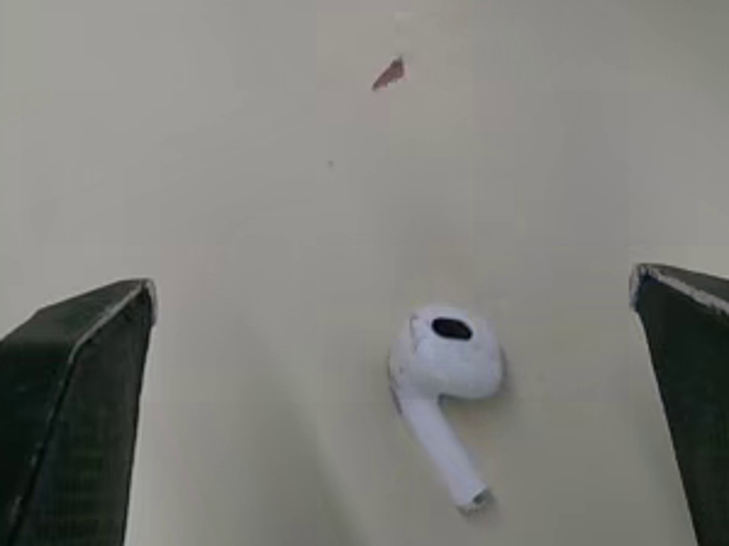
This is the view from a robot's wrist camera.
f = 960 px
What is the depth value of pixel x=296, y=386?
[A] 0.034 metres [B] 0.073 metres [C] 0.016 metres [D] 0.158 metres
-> [D] 0.158 metres
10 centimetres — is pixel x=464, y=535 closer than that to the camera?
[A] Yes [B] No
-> [B] No
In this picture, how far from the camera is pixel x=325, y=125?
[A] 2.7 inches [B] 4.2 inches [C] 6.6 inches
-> [C] 6.6 inches
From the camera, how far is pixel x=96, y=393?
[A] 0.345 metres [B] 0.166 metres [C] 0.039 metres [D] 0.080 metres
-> [D] 0.080 metres
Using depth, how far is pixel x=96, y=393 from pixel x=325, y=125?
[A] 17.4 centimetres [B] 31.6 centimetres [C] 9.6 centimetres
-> [C] 9.6 centimetres
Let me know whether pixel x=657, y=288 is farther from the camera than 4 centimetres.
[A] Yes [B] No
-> [A] Yes
